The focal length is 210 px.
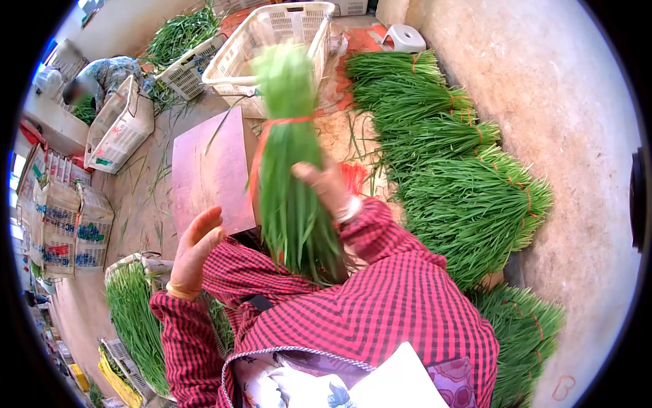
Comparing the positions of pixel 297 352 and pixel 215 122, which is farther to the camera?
pixel 215 122

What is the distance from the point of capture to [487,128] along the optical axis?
66.6 cm

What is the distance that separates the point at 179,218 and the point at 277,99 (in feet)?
1.871

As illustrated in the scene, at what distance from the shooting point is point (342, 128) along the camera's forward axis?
939 millimetres

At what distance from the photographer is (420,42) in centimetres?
84.8

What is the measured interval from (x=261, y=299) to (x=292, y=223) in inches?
7.52

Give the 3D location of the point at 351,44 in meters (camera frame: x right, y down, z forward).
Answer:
(0.146, -0.960, 1.027)

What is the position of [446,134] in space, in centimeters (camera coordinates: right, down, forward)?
(45.9, -25.2, 68.7)

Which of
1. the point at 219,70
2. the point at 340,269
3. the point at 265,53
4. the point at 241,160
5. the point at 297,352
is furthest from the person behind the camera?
the point at 219,70

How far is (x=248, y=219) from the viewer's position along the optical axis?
1.929 ft

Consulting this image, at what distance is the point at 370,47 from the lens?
1.028m

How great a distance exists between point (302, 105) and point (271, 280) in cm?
36.5

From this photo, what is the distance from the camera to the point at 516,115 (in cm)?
54.1

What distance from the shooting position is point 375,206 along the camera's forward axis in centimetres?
34.8

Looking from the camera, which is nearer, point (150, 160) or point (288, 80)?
point (288, 80)

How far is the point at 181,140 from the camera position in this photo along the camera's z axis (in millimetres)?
652

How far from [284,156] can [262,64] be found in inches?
6.75

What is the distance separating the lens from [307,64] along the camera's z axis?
291mm

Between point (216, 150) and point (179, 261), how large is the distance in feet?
1.605

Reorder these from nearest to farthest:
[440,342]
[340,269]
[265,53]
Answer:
[440,342] → [265,53] → [340,269]

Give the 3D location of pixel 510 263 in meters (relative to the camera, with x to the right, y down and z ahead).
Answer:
(0.901, 0.316, 0.694)

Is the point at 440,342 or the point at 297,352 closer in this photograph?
the point at 440,342

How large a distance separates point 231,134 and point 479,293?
4.072 feet
